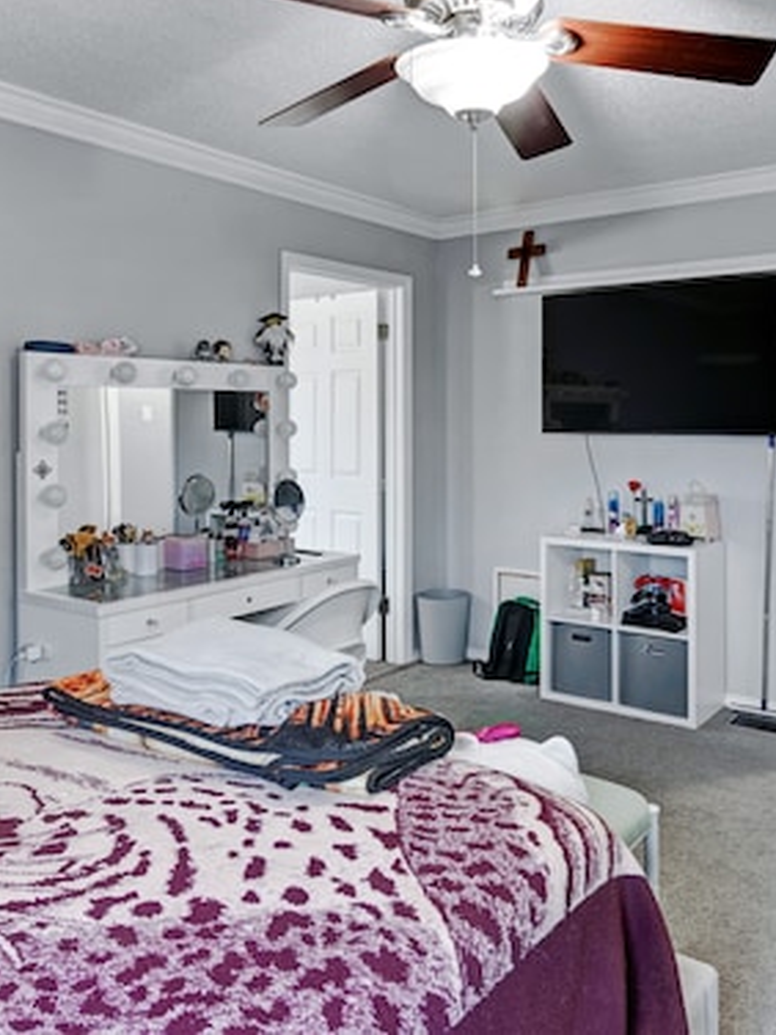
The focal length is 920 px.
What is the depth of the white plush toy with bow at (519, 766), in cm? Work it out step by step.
Opposite edges: (453, 746), (589, 795)
Actual size ≈ 24.5 cm
Size in pixels = sqrt((589 - 453)^2 + (795 - 746)^2) = 145 px
Distance from the camera = focal length * actual size / size in pixels = 920 * 24.5 / 145 = 155.4 cm
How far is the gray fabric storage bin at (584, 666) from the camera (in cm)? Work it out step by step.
Opposite edges: (582, 624), (582, 700)
Actual size ≈ 34.2 cm
Size in pixels = 700 - 624 = 76 px
Distance from the camera = focal length * actual size / size in pixels = 920 * 34.2 / 76 = 414.0 cm
